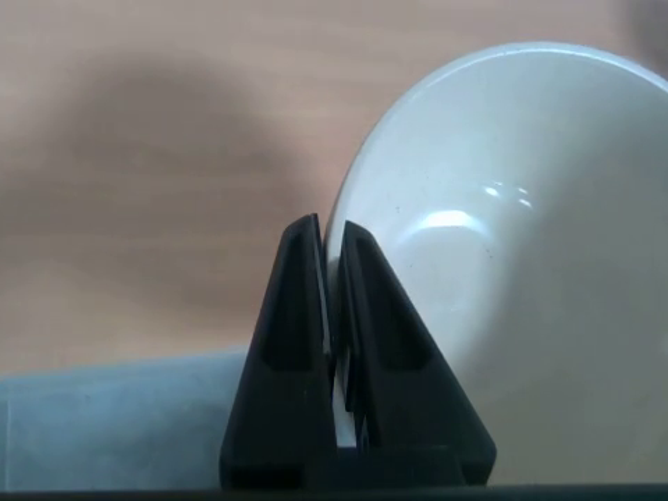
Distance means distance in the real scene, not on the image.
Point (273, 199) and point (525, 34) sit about 27.5 cm from each other.
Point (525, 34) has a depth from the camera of 38.9 cm.
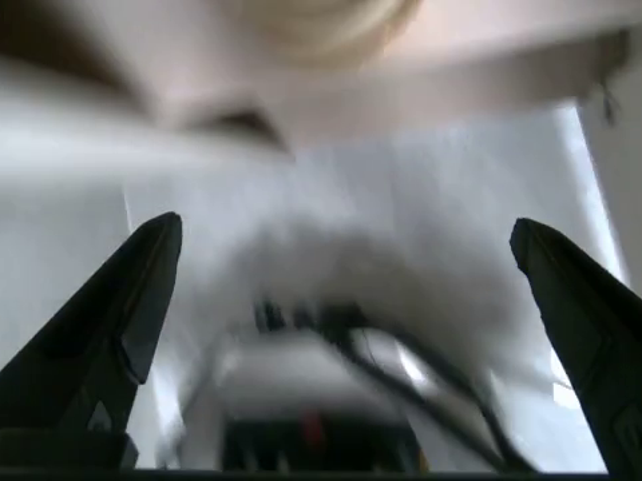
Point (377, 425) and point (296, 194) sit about 41.0 cm from each other.
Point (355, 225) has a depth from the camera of 77.0 cm.
